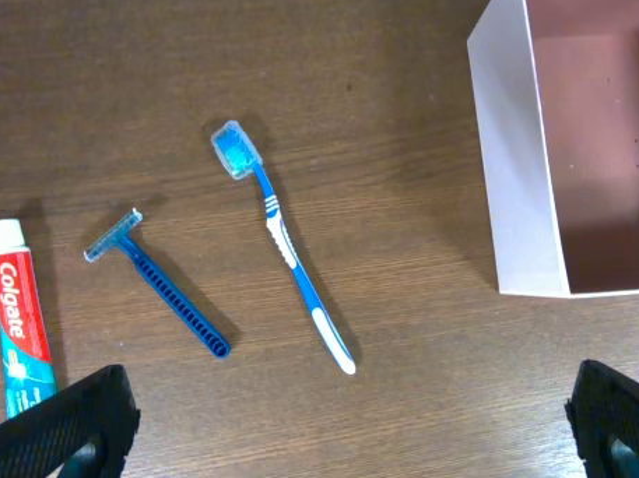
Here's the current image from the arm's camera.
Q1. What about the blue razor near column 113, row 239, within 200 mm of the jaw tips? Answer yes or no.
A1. no

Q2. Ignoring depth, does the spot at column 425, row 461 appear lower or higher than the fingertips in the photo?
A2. lower

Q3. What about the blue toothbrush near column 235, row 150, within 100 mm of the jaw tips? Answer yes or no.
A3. no

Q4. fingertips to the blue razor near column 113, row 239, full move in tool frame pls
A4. left 161 mm; down 67 mm; forward 195 mm

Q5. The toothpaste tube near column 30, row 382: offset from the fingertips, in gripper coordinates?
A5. left 205 mm; down 140 mm; forward 139 mm

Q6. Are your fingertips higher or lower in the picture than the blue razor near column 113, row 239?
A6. lower

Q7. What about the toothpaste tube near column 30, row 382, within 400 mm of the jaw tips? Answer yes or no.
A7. yes

